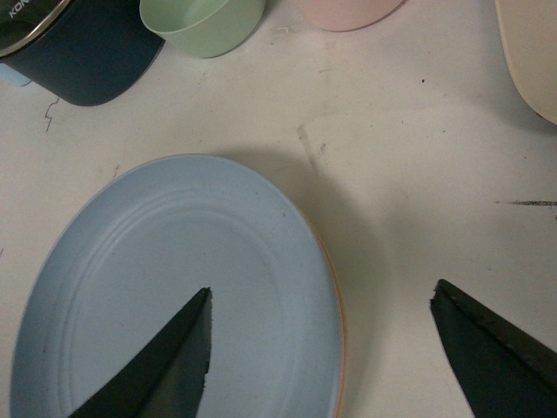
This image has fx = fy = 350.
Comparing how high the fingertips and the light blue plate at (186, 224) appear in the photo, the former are lower.
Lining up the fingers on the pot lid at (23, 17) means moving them 22.2 cm left and 6.7 cm up.
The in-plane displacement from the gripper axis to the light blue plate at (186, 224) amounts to 7.7 cm left and 6.7 cm down.
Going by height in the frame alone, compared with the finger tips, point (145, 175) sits higher.
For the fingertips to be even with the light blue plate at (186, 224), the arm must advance 14.3 cm.
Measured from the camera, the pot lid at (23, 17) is 28.7 cm away.
